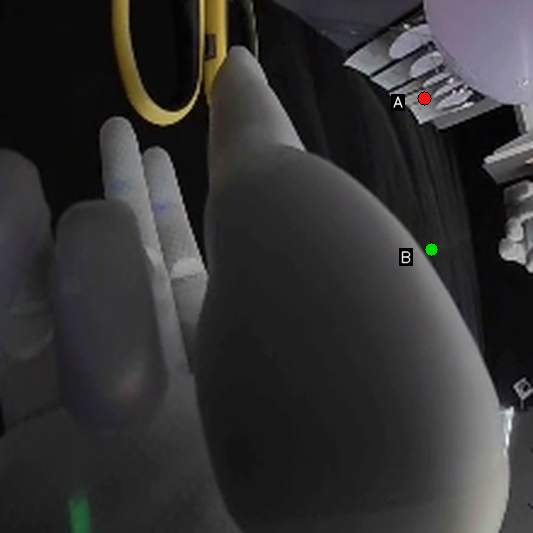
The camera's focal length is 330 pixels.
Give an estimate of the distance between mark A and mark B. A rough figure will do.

4ft

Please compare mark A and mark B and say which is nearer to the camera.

mark A

